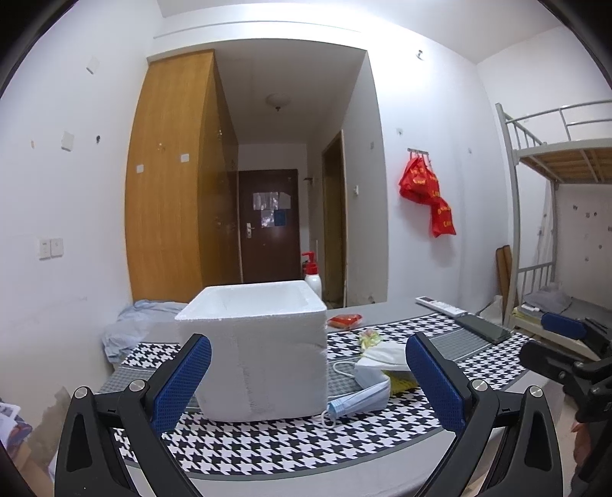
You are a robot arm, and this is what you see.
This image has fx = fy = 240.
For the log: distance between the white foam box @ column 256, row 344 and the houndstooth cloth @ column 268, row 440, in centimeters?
13.4
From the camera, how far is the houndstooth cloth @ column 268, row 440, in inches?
9.3
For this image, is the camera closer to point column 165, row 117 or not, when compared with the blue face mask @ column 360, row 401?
no
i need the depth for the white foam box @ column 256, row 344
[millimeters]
248
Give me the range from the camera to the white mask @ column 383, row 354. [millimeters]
358
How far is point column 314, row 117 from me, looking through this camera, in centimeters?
276.9
